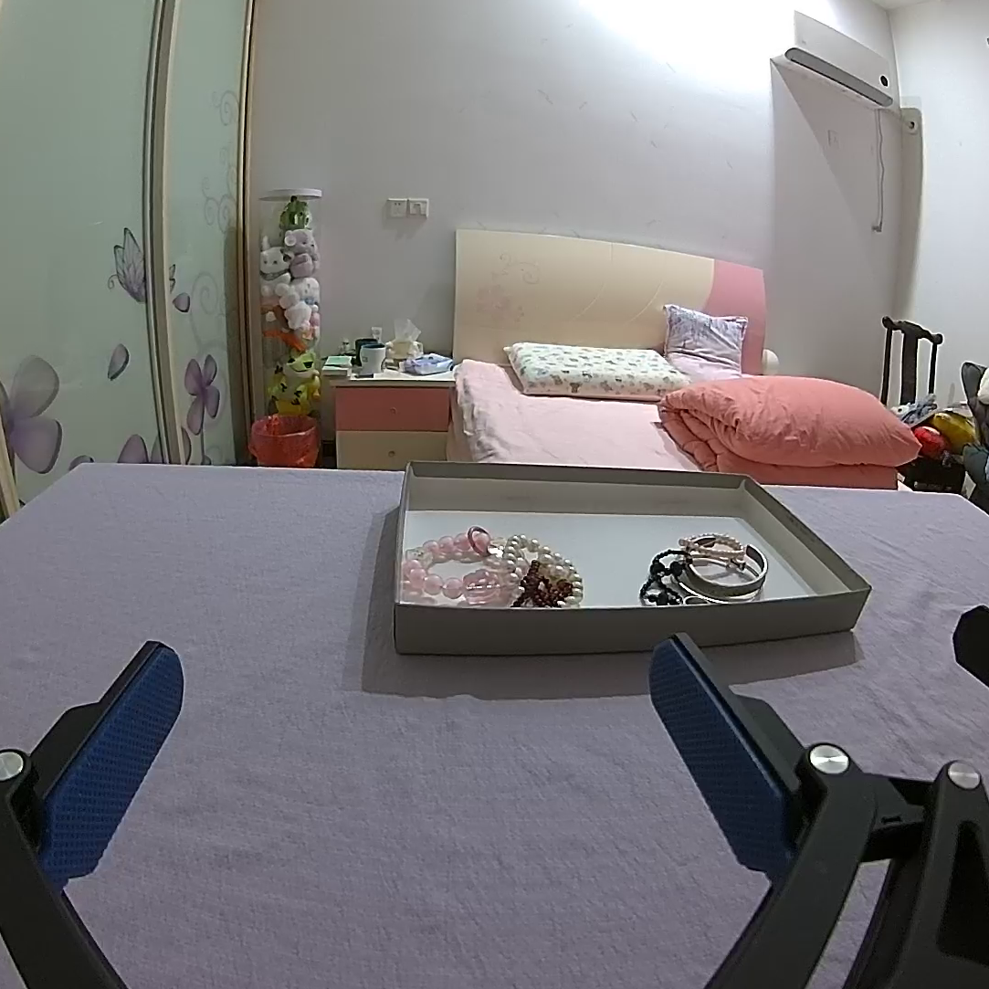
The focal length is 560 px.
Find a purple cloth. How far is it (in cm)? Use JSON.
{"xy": [326, 802], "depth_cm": 20.7}
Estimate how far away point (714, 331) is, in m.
2.12
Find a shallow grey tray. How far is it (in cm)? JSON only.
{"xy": [619, 631], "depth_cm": 28.8}
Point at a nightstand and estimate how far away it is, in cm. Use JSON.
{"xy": [390, 409], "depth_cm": 208.7}
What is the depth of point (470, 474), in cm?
47.2
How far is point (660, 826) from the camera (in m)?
0.19
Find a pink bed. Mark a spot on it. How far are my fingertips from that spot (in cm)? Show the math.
Where the fingertips would meet: pixel (414, 628), depth ≈ 13.1 cm
Pink bed: pixel (647, 419), depth ≈ 173.6 cm
Ahead = object depth − fingertip depth = 173.6 − 13.1 = 160.5 cm
Right of the fingertips ≈ 76.3 cm
Down from the fingertips ≈ -23.9 cm
Distance = √(ahead² + right² + down²) = √(160.5² + 76.3² + (-23.9)²) = 179.3 cm
